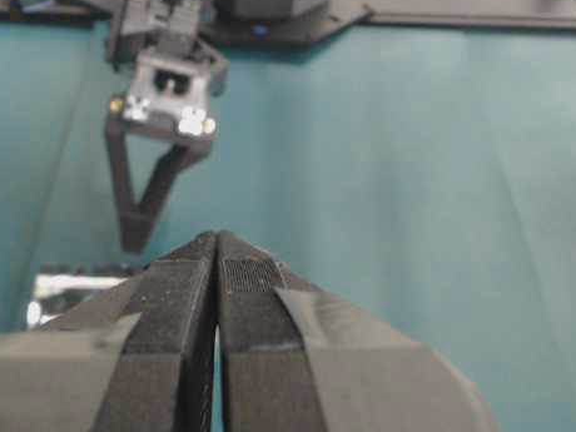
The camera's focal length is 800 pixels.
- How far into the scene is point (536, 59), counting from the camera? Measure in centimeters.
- About 72.2 centimeters
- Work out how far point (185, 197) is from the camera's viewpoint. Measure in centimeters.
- About 56.3 centimeters
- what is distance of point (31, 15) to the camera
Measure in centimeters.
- About 72.8 centimeters
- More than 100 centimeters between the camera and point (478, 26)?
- No
